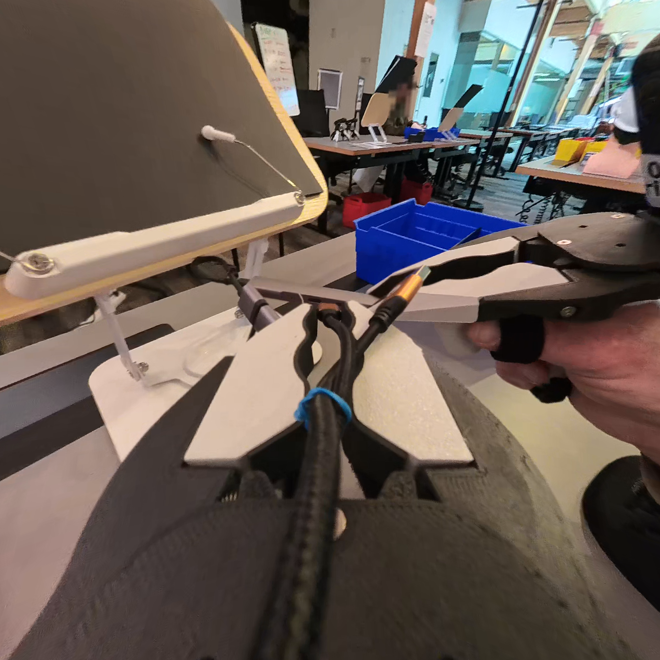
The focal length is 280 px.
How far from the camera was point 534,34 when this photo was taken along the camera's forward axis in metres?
4.823

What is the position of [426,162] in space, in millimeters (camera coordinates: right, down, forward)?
(1103, -1913, 3155)

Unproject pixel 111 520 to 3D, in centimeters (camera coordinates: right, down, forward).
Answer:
(-4.2, 3.6, 5.3)

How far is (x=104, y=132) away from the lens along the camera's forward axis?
0.618 ft

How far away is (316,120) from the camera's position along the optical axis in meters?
2.747

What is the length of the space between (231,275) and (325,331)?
21.5cm

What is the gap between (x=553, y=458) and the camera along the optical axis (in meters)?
0.260

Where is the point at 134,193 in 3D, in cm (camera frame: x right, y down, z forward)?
(-13.4, -9.3, 18.9)

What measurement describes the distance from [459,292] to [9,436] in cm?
39.5

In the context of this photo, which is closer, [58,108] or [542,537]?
[542,537]

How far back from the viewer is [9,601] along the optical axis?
17.2cm

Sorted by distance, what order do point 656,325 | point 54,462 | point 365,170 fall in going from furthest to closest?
point 365,170 > point 54,462 > point 656,325

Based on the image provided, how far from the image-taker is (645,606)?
18.3cm

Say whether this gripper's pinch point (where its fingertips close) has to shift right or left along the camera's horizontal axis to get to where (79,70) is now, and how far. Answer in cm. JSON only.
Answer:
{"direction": "left", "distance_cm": 17.2}

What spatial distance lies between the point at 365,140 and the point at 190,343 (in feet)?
9.454

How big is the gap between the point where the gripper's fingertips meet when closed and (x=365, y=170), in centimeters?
380.3

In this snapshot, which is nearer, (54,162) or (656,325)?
(656,325)

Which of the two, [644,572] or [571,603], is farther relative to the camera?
[644,572]

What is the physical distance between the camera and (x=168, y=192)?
0.667 ft

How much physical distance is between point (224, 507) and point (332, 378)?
43 millimetres

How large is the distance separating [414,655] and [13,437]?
374 millimetres

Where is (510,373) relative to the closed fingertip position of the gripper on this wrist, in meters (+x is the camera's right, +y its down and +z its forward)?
(0.131, 0.042, 0.059)

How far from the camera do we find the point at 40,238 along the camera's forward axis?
0.505ft

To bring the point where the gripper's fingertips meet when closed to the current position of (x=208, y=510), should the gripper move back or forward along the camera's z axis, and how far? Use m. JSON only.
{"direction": "back", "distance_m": 0.092}

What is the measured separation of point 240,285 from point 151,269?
0.068 metres

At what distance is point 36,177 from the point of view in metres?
0.161

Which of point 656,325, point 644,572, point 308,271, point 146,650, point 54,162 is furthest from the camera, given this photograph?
point 308,271
